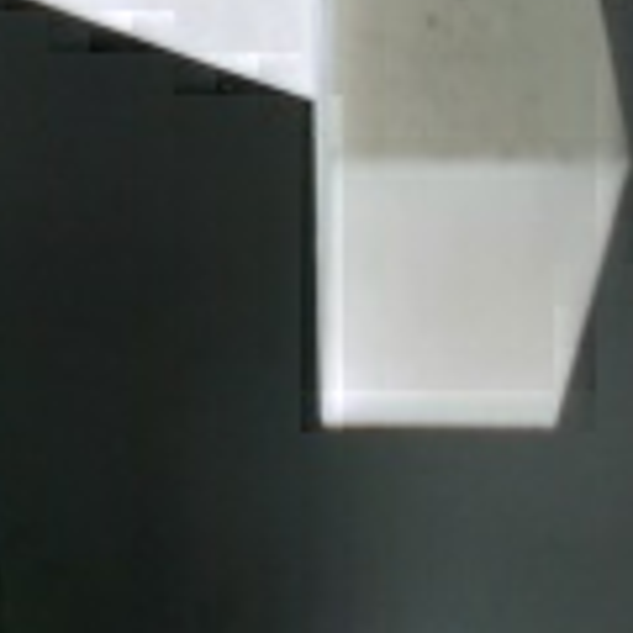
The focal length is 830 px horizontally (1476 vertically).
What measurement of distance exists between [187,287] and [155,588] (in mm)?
83

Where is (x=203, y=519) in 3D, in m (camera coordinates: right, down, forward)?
(-0.037, 0.038, 0.278)

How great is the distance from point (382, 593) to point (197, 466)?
0.238ft

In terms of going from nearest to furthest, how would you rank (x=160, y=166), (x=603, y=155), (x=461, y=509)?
(x=603, y=155)
(x=160, y=166)
(x=461, y=509)

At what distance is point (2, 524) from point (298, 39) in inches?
6.38

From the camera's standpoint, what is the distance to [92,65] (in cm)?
20.5

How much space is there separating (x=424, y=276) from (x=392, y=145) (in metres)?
0.01

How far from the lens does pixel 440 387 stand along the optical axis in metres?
0.10

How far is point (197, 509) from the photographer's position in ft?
0.90

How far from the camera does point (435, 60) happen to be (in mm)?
91

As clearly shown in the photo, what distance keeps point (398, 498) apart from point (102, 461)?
0.10m

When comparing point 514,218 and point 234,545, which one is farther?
point 234,545

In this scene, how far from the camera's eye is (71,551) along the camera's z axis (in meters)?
0.28

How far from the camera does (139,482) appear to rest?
269 millimetres

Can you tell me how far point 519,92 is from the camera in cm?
9.0

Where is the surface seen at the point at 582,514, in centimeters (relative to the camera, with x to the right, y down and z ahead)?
(8.8, 3.6, 27.9)

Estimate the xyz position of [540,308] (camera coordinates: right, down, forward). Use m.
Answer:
(0.026, -0.001, 0.097)

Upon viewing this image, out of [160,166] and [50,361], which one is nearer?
[160,166]

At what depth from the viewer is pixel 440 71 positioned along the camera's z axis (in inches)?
3.56

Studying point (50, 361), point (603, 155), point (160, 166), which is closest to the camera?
point (603, 155)

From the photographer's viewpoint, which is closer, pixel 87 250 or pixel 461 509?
pixel 87 250

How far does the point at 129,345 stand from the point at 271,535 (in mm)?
65

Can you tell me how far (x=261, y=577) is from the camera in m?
0.29
